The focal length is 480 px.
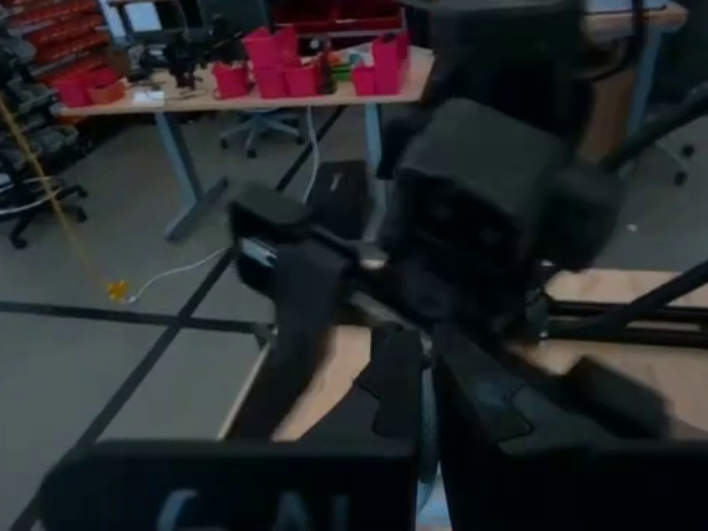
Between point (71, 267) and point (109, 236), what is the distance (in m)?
0.331

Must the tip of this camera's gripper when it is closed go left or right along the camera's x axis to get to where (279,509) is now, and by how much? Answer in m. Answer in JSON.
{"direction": "left", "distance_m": 0.023}

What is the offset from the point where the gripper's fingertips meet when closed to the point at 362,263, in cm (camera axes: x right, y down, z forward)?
(-1.4, -2.1, 8.4)

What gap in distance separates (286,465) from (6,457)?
2.365m

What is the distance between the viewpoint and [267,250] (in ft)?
0.662

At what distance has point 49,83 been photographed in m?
4.260

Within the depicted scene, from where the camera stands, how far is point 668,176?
287.2 cm

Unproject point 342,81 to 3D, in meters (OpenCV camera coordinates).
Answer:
(-0.049, -0.886, 2.319)

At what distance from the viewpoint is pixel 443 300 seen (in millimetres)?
183

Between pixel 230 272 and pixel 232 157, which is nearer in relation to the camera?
pixel 230 272

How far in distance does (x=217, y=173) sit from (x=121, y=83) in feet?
3.560

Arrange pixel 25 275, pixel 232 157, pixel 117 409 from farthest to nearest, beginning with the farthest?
pixel 232 157 → pixel 25 275 → pixel 117 409

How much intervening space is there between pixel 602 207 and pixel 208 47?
2.963 meters

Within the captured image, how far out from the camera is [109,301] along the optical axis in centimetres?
258.5

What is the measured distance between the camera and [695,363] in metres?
0.666

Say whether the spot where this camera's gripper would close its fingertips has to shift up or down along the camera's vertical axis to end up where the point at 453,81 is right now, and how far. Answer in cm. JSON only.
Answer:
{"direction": "up", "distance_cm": 9.7}

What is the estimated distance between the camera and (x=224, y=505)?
36 millimetres

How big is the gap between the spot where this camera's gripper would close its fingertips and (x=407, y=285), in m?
0.080

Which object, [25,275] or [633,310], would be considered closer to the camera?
[633,310]

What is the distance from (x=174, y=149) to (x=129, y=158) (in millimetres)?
1542

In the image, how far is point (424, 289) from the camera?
0.185m

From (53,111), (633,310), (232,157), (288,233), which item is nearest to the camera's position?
(288,233)

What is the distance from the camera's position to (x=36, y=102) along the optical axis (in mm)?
4020

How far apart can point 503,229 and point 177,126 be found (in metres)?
3.151

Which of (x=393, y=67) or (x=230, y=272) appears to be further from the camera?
(x=230, y=272)

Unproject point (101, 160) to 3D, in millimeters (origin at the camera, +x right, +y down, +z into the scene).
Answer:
(-2206, -922, 4325)

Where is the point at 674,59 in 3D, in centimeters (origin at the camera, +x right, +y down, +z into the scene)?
(159.0, -102.1, 224.7)
